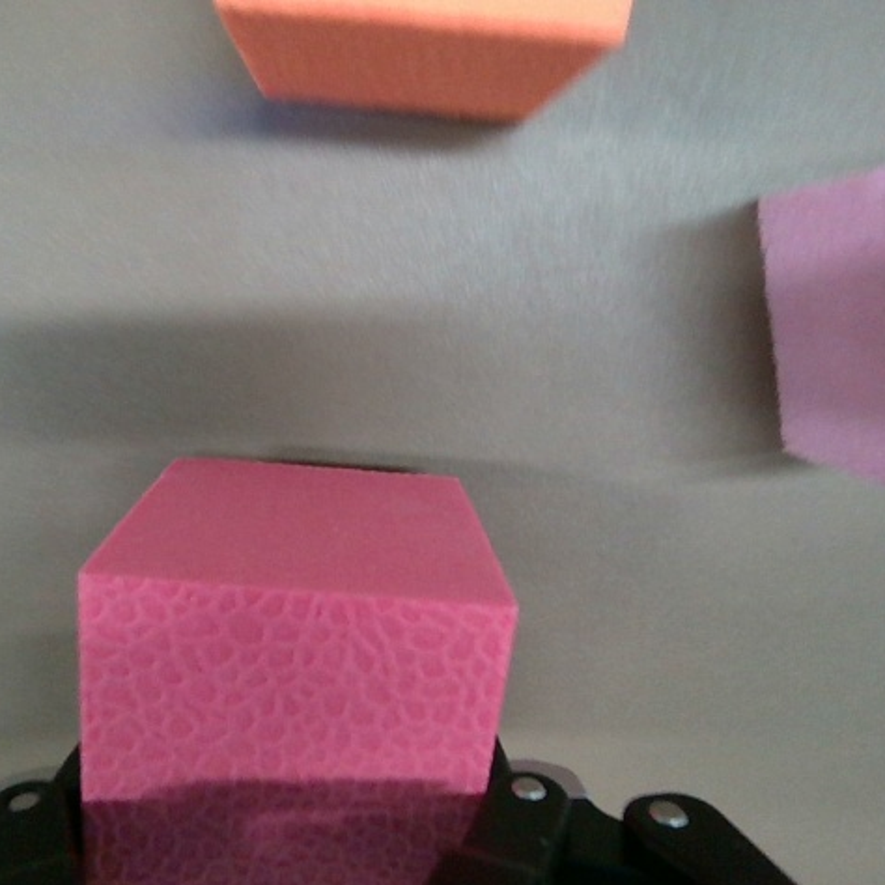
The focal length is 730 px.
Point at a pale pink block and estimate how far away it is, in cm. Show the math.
Position in the image: (848, 243)
Edges: (848, 180), (848, 469)
Size in pixels = 469 − 180 = 289 px
Real size ≈ 5.5 cm
Depth = focal length × real size / size in pixels = 730 × 5.5 / 289 = 13.9 cm
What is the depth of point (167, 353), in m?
0.17
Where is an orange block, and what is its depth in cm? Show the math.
Position in the image: (486, 60)
Edges: (245, 60), (596, 60)
Size in pixels = 596 − 245 = 351 px
Real size ≈ 5.9 cm
Depth = focal length × real size / size in pixels = 730 × 5.9 / 351 = 12.3 cm
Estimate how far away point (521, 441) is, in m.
0.17
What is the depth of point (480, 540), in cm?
11.8
